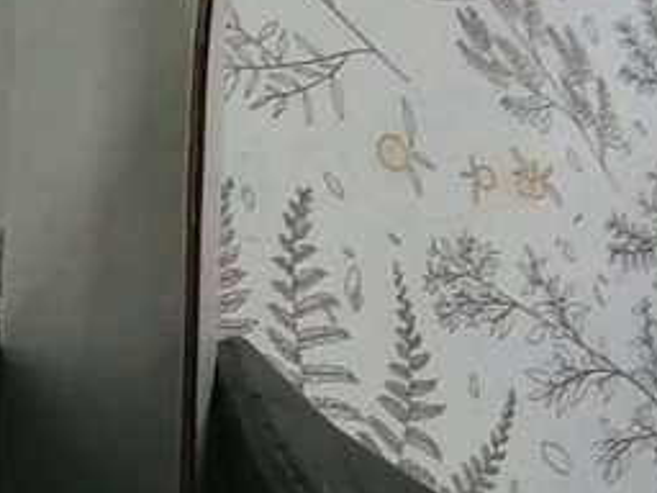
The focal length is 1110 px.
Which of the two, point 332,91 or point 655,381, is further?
point 655,381

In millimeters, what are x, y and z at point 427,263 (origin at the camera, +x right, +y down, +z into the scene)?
(21, 4, 267)

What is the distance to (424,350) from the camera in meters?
0.263

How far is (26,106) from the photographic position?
132 mm

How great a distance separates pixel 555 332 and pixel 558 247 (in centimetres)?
2.1

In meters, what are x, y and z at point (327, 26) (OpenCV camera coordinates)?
(-0.001, -0.050, 0.259)

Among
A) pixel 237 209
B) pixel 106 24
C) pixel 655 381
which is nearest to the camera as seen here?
pixel 106 24

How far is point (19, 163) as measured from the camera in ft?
0.432

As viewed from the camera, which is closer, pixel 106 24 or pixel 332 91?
pixel 106 24

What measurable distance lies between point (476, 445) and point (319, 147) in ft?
0.256

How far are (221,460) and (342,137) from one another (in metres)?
0.142

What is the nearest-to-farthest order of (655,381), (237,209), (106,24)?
(106,24), (237,209), (655,381)

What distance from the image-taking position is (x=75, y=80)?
0.132m

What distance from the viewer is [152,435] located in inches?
4.96

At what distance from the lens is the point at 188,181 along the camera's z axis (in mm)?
130

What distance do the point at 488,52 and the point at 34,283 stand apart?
0.182 m

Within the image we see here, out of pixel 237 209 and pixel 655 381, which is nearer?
pixel 237 209

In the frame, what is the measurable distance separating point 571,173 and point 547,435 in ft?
0.218

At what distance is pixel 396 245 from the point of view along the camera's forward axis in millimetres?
262

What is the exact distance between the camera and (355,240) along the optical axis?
256 mm

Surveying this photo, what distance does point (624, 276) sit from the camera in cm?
30.4

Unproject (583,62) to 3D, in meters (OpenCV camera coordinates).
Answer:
(0.064, -0.048, 0.306)

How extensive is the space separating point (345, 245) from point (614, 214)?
86mm
